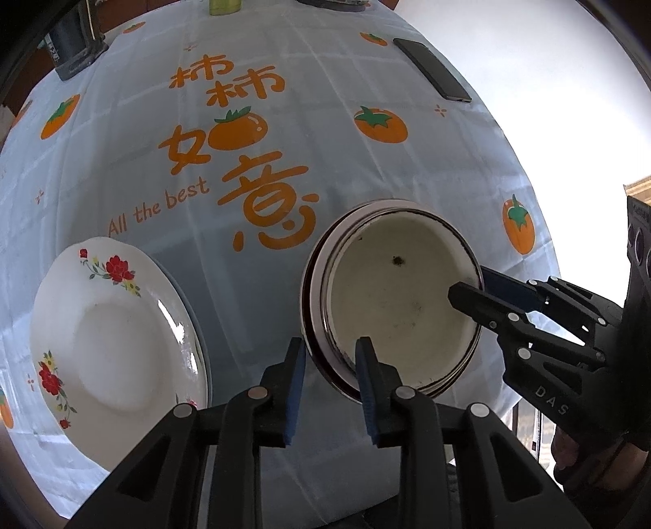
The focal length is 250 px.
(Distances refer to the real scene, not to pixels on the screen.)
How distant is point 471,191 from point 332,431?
28.8 cm

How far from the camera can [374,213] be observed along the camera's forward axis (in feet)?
0.454

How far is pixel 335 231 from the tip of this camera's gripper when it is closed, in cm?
6.1

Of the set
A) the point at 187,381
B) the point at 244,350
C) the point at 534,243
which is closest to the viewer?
the point at 187,381

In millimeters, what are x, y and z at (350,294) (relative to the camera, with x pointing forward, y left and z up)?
(169, -15, -9)

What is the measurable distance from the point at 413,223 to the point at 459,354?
0.093 metres

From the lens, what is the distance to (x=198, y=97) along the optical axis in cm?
18.6

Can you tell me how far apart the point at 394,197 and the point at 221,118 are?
0.607ft

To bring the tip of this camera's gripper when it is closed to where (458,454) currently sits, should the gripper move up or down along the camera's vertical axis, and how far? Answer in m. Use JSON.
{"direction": "down", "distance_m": 0.022}

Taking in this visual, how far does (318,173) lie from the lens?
0.202m

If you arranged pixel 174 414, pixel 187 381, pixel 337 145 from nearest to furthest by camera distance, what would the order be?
pixel 174 414
pixel 187 381
pixel 337 145

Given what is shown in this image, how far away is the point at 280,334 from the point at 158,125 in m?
0.240

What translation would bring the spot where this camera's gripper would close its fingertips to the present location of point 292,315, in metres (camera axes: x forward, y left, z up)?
(0.052, 0.026, 0.009)

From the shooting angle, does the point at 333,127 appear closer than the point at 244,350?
No

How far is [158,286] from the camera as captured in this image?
127 millimetres

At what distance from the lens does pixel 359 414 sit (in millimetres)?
184

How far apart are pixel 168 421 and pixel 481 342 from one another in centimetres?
27.0

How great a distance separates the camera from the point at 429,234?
0.519ft

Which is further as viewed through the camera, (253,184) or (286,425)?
(253,184)

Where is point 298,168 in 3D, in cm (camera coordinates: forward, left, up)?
(19.9, 2.6, 9.6)

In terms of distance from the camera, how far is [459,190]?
0.240 m

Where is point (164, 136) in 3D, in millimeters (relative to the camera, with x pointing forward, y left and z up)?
(174, 158, 138)

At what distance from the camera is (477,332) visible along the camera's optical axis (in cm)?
14.5

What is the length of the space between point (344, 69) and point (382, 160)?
0.153 meters

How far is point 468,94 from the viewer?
292 mm

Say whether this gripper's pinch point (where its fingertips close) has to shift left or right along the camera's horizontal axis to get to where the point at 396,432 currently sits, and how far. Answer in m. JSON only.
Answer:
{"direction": "right", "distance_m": 0.021}

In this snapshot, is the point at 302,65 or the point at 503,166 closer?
the point at 302,65
